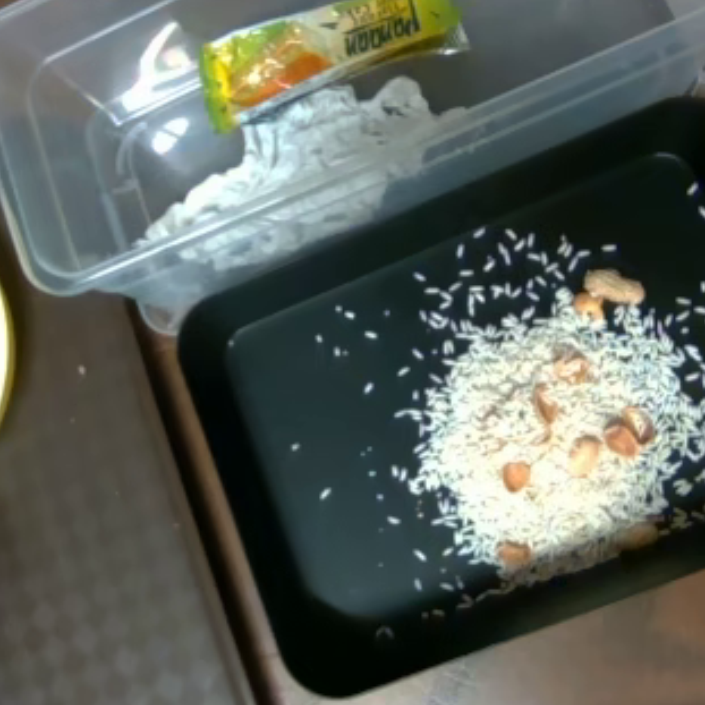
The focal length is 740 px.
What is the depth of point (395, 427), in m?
0.36
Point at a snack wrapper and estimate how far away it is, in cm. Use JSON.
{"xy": [275, 60], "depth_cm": 36.6}
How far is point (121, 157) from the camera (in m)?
0.38
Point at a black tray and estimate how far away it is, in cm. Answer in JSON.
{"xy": [624, 184], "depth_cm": 35.9}
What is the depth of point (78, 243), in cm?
32.0
